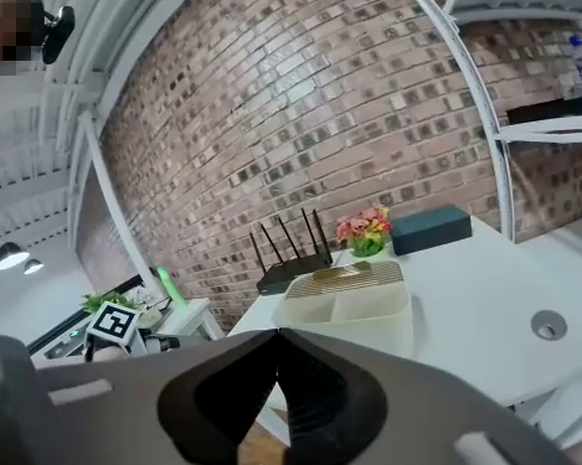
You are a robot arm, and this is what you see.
(1) What's the 3D distance the spot at pixel (379, 274) to the container seen at (344, 298)?
Solution: About 6.9 cm
(2) What's the 3D distance the spot at pixel (268, 265) to the spot at pixel (171, 236)?
Solution: About 73.5 cm
(3) What's the 3D distance the spot at pixel (227, 101) to the spot at pixel (119, 278)?
Solution: About 264.4 cm
(4) What's the 3D distance the spot at pixel (176, 86) to the spot at pixel (143, 190)?
Solution: About 74.0 cm
(5) Is the container seen at (344, 298) further away from the camera than the spot at pixel (119, 278)? Reply YES or NO.
Solution: NO
(6) How much more distant than the spot at pixel (176, 86) is the spot at pixel (143, 190)?
Solution: About 36.2 cm
(7) For my depth test, please say which of the spot at pixel (171, 236) and the spot at pixel (227, 101) is the farther object.
Solution: The spot at pixel (171, 236)
